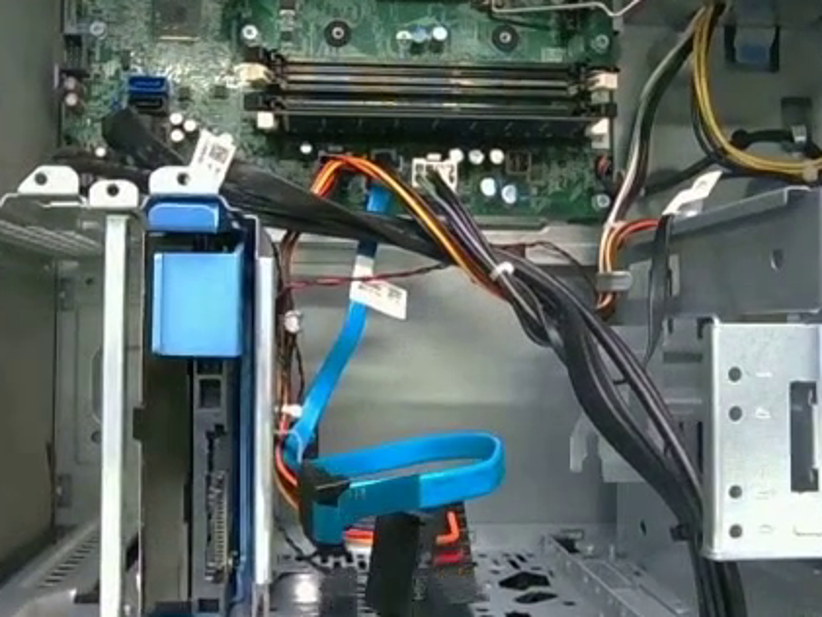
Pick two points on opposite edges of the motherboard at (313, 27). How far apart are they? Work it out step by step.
True span ≈ 24.3 cm
Endpoints: (65, 27), (614, 27)
Apparent span = 614 - 65 = 549 px
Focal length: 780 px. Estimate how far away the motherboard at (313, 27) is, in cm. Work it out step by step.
Distance = focal length × true span / apparent span = 780 × 24.3 / 549 = 34.5 cm
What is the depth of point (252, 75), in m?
0.321
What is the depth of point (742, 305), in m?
0.243
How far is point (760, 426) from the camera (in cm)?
19.8
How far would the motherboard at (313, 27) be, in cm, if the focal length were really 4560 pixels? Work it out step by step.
Distance = focal length × true span / apparent span = 4560 × 24.3 / 549 = 201.8 cm
